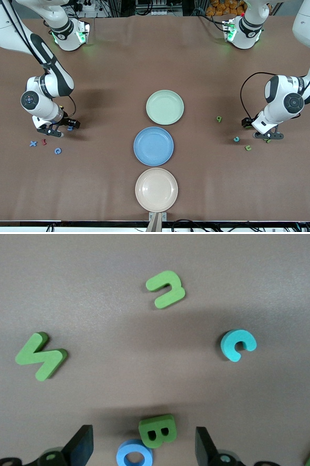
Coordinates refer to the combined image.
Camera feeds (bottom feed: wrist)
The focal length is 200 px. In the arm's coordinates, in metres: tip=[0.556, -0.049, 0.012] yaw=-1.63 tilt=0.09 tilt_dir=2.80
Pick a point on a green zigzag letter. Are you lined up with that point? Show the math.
Green zigzag letter: at (41, 356)
Going straight down, the gripper lands at: (145, 433)
Error right in the image ≈ -0.082 m
Error up in the image ≈ 0.068 m
Image right, in the arm's axes = (cos(yaw), sin(yaw)) = (cos(-1.63), sin(-1.63)) = (-0.059, -0.998)
Image up, in the arm's axes = (-sin(yaw), cos(yaw)) = (0.998, -0.059)
Move = error right × image right + error up × image up = -0.082 × (-0.059, -0.998) + 0.068 × (0.998, -0.059) = (0.073, 0.078) m
New position = tip + move = (0.556, -0.049) + (0.073, 0.078) = (0.629, 0.029) m
Length of the move = √(0.073² + 0.078²) = 0.107 m
Lined up (within 0.02 m)? 0.107 ≥ 0.02, so no
